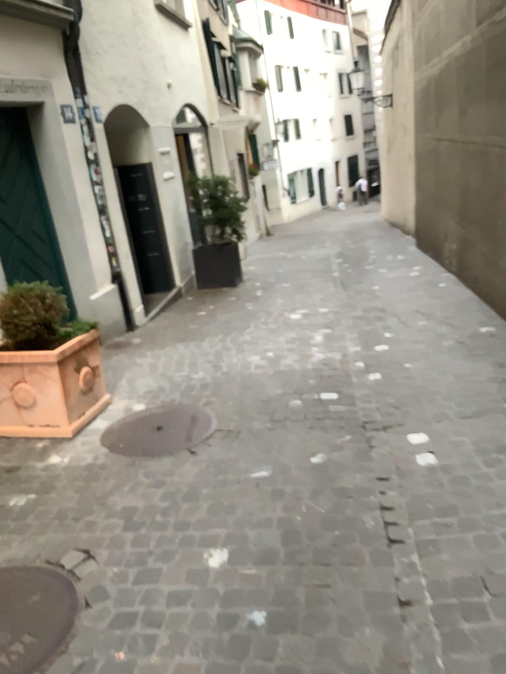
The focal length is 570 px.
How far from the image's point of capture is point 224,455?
3.07 meters

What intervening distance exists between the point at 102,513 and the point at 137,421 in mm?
1023

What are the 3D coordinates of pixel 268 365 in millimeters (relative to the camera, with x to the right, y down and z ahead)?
(116, 243, 4457)

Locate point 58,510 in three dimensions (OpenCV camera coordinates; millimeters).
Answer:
(-933, 837, 2703)

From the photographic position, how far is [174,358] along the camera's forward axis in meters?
4.86

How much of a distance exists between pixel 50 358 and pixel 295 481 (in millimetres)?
1678

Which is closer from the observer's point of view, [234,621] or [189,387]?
[234,621]

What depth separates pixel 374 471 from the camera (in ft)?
8.95

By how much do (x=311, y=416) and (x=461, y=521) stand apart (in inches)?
51.2

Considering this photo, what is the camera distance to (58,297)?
12.2 ft

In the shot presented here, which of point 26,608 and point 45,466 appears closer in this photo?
point 26,608

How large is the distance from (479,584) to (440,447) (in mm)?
963

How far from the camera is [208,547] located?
7.54 feet

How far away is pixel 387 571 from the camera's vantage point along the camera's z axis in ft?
6.78

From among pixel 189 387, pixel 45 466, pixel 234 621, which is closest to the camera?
pixel 234 621

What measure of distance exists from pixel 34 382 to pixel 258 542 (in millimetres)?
1880

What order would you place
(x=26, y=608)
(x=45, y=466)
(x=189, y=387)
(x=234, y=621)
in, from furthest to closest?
1. (x=189, y=387)
2. (x=45, y=466)
3. (x=26, y=608)
4. (x=234, y=621)

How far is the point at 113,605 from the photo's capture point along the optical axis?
6.74 feet

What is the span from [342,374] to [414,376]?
0.51m

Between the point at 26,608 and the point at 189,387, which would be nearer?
the point at 26,608

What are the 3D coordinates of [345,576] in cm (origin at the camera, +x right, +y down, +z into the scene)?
(33, 88, 206)

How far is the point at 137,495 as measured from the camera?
2754mm

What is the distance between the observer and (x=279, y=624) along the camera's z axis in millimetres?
1870
